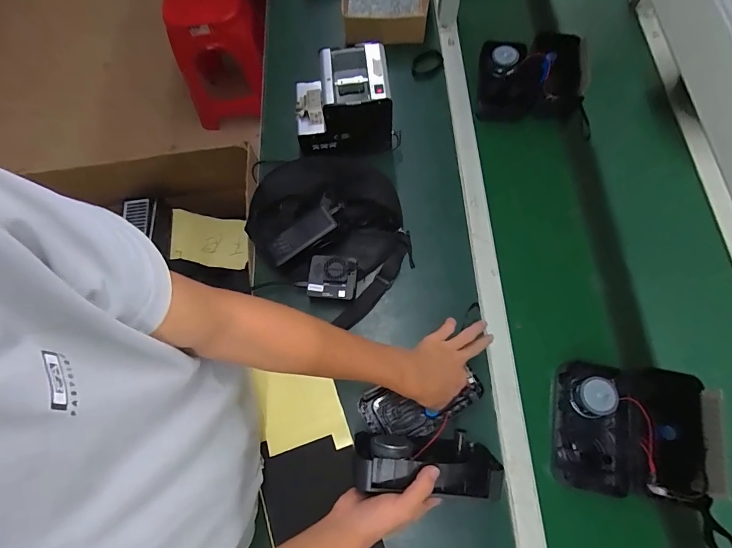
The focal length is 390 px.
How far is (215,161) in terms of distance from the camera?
103.0cm

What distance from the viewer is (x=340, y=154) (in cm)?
75.5

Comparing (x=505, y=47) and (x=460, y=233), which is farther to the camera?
(x=505, y=47)

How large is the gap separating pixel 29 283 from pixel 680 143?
3.027ft

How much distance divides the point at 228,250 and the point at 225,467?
81.4 centimetres

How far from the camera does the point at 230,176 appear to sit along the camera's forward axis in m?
1.08

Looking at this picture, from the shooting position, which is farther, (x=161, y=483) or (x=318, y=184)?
(x=318, y=184)

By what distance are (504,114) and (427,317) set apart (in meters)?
0.45

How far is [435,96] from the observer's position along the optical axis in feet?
2.60

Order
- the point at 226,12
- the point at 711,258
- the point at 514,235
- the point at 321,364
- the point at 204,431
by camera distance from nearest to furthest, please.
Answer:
the point at 204,431 < the point at 321,364 < the point at 711,258 < the point at 514,235 < the point at 226,12

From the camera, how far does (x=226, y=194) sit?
113.4 cm

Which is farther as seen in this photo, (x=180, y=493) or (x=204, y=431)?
(x=204, y=431)

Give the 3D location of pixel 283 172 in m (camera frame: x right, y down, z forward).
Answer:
(-0.156, -0.191, 0.739)

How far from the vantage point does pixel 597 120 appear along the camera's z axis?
73.6 cm

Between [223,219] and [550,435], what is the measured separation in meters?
0.99

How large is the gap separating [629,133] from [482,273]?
0.39 metres

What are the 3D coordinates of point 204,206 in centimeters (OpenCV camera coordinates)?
(-47.7, -20.1, 116.2)

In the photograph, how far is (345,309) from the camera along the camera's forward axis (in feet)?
2.23

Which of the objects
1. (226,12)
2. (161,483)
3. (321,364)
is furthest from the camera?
(226,12)

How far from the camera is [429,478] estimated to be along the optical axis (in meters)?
0.44

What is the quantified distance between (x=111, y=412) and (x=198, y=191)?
98.0cm

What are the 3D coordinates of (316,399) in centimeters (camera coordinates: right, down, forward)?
(-8.2, 20.9, 65.3)

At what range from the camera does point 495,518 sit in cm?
57.2
